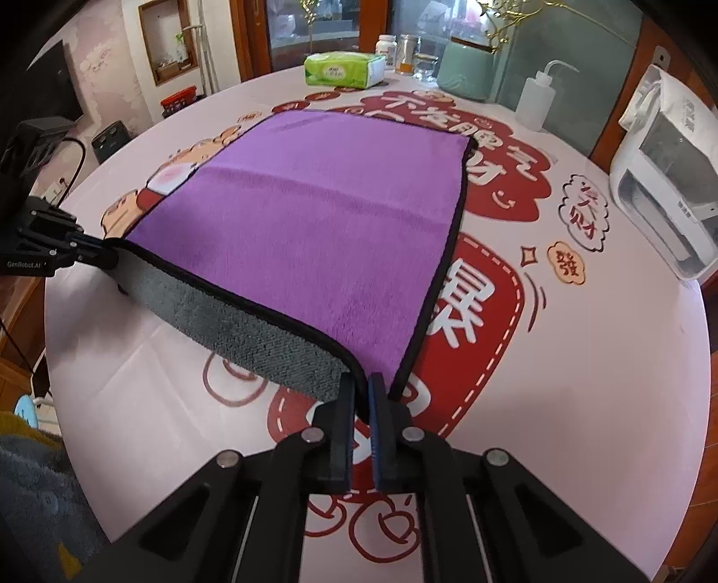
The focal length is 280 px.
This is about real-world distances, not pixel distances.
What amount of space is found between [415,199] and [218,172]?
21.2cm

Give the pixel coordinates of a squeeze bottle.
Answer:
(534, 101)

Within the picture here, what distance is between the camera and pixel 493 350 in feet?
0.554

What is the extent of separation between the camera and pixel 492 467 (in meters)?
0.061

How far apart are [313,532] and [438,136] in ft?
1.316

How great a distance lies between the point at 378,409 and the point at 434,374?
77 millimetres

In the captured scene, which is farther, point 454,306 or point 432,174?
point 432,174

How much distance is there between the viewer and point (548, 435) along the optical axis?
14.0cm

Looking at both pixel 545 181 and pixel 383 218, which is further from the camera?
pixel 545 181

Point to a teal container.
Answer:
[465,72]

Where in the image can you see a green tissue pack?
(343, 70)

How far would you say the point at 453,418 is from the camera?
14.8 centimetres

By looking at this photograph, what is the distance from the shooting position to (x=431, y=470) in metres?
0.062

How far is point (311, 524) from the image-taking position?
0.383 feet

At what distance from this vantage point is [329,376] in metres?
0.143

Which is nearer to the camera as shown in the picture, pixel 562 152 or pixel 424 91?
pixel 562 152

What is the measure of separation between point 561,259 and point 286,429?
0.273 meters

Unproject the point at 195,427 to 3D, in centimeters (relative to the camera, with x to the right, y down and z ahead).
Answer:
(-10.3, 7.5, 13.8)

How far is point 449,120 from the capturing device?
0.336 m

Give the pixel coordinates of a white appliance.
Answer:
(669, 189)

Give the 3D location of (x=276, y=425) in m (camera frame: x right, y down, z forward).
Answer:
(-0.048, 0.068, 0.144)

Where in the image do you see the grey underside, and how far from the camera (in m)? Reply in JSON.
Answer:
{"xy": [234, 323], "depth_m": 0.152}
